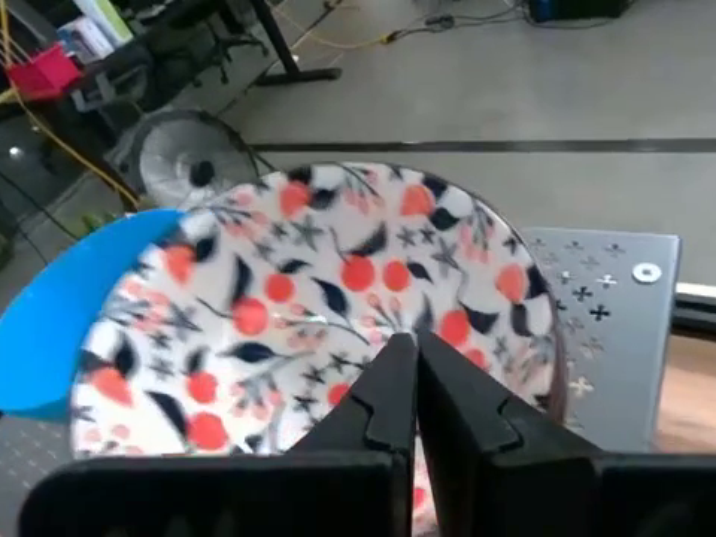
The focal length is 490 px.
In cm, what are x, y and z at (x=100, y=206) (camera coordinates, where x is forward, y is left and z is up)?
(307.7, 161.0, 38.7)

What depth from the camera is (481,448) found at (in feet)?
0.197

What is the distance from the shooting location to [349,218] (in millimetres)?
160

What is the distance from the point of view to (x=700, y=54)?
1.831 metres

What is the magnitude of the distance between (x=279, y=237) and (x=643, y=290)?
140mm

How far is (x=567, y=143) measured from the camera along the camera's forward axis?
178.7cm

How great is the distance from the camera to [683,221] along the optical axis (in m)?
1.373

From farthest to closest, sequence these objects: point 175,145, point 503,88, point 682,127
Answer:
point 503,88
point 175,145
point 682,127

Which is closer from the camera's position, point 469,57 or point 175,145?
point 175,145

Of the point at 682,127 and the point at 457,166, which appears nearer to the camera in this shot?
the point at 682,127

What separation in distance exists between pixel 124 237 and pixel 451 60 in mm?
2655

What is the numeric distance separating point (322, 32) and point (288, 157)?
170.6 cm

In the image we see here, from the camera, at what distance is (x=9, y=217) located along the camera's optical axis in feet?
10.598

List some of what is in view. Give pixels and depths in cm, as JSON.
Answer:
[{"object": "floral bowl", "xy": [319, 322], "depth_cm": 16.3}]

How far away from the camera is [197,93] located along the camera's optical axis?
375.1cm

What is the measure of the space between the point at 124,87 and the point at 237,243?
11.914 feet

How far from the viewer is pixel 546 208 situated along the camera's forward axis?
1622 mm

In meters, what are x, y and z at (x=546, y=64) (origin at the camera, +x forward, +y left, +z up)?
(2.211, -0.876, 0.944)
